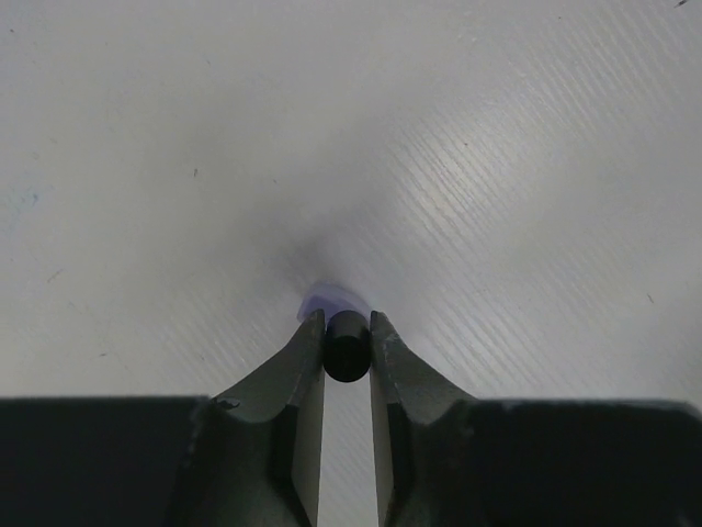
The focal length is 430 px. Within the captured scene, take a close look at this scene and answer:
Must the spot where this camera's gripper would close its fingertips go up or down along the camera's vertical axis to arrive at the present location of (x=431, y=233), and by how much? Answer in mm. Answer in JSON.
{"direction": "up", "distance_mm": 33}

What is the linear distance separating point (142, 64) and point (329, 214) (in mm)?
104

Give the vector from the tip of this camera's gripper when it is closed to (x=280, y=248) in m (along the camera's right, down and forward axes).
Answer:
(-0.031, -0.027, 0.043)

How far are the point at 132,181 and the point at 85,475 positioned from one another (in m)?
0.19

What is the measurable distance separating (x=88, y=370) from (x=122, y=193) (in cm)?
8.7

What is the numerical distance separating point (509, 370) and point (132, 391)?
0.586 ft

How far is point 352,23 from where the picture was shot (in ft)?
0.58

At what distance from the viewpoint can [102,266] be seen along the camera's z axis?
19.8 centimetres

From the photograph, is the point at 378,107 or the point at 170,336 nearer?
the point at 378,107

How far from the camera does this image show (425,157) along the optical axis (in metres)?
0.18

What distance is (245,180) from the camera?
189 mm

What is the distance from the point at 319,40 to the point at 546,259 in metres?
0.13

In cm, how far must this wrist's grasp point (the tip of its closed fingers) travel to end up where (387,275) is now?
4.7

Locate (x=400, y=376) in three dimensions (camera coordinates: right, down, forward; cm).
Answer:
(1.0, 2.2, 8.9)

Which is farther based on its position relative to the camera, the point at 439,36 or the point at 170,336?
the point at 170,336

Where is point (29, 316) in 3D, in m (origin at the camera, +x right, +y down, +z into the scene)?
(-0.155, 0.022, 0.204)

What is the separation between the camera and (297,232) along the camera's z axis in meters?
0.19

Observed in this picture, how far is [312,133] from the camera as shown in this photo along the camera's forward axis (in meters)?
0.18

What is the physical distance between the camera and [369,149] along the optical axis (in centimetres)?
18.4

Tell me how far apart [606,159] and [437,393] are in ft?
0.50

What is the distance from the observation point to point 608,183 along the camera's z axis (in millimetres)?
180

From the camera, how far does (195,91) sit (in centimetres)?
18.4

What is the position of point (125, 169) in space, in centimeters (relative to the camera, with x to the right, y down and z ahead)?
(-10.2, -4.5, 19.1)

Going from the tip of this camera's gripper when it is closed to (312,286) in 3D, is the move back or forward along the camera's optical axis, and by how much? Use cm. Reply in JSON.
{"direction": "forward", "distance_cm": 4.4}
